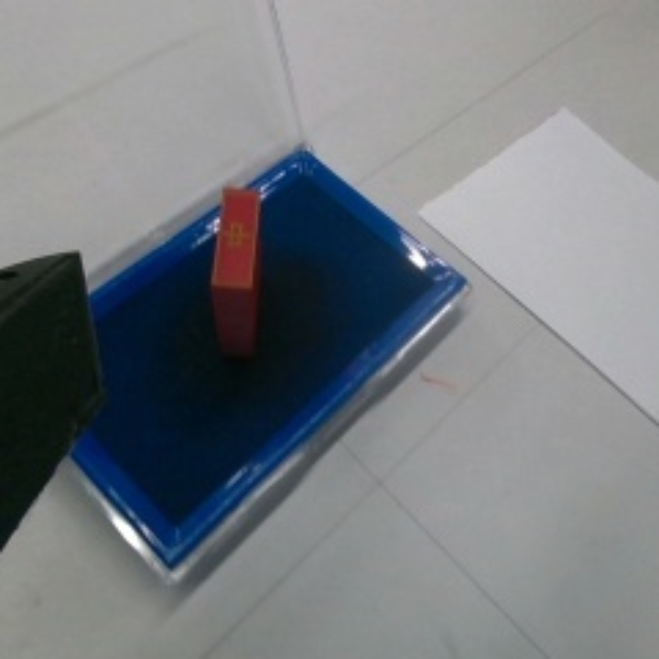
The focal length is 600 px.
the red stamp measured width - 1 centimeter
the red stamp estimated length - 5 centimeters
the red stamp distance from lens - 15 centimeters
